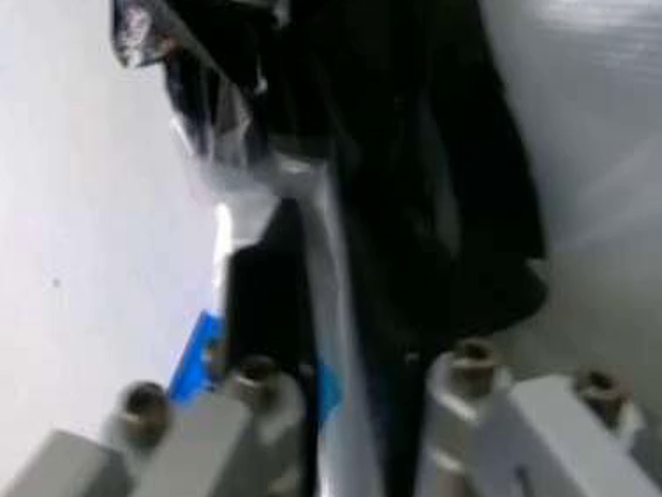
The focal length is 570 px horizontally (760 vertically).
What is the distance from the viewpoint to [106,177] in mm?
173

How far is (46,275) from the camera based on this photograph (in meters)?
0.198

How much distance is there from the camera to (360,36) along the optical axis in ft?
0.341

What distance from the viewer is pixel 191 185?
16.1cm

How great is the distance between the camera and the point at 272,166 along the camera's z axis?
0.113m

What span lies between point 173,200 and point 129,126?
2.1 centimetres

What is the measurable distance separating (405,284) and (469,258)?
0.012 m

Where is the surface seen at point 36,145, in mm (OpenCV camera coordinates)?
(-99, -26, 181)

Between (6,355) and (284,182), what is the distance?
172 mm

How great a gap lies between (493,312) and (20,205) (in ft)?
0.538

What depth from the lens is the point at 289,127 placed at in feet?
0.356

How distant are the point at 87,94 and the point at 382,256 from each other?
108 millimetres

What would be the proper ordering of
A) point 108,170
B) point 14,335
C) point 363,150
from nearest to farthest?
point 363,150 < point 108,170 < point 14,335

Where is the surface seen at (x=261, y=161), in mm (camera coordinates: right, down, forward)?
(-14, -13, 113)

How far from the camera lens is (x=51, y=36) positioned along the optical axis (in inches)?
6.49

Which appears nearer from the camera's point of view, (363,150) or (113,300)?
(363,150)

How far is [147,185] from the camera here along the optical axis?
168 millimetres

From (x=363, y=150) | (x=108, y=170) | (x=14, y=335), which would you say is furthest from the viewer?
(x=14, y=335)

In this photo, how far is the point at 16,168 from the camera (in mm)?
188

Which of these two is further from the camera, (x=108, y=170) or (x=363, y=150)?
(x=108, y=170)

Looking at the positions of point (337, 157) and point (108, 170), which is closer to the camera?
point (337, 157)

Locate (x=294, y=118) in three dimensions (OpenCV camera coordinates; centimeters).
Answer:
(-0.7, -1.8, 10.8)

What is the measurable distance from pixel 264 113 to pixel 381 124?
22 millimetres
